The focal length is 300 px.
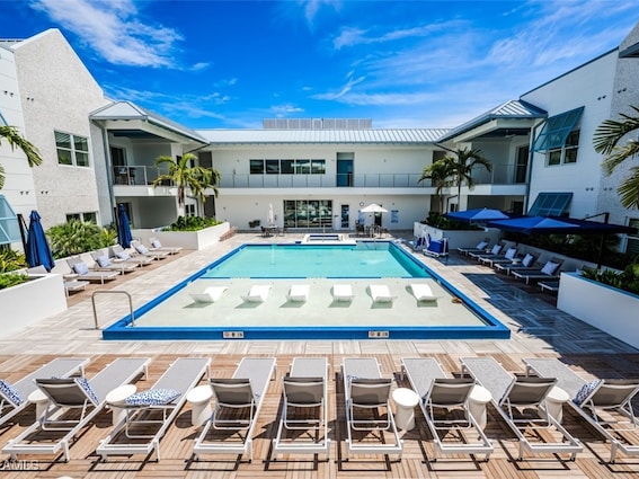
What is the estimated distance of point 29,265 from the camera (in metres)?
8.38

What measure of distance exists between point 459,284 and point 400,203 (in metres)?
13.6

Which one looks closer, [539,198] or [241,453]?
[241,453]

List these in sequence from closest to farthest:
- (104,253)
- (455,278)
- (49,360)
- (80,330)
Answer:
1. (49,360)
2. (80,330)
3. (455,278)
4. (104,253)

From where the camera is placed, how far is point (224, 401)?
3805 mm

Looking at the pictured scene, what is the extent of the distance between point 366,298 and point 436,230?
29.6 feet

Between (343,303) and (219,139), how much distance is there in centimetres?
1925

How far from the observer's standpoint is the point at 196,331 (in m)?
6.32

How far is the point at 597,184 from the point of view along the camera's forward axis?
11.1m

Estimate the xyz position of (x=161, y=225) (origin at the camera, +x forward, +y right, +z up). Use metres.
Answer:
(19.33, -10.23, 0.88)

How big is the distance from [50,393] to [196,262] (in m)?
9.63

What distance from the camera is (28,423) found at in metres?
4.01

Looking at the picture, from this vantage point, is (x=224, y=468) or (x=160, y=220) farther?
(x=160, y=220)

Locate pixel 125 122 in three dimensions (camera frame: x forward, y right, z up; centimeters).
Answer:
(1451, -942, 572)

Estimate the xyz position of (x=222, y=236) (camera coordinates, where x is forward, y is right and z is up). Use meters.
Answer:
(18.43, -5.99, 0.21)

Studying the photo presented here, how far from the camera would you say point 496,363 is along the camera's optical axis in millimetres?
4882

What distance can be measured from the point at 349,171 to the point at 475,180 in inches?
342

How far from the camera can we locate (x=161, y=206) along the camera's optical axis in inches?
756

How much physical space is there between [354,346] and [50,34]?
54.5 feet

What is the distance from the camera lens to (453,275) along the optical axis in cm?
1076

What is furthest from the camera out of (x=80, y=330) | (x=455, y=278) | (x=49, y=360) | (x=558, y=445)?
(x=455, y=278)

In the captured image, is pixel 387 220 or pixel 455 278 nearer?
pixel 455 278

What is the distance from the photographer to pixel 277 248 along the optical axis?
16965 mm
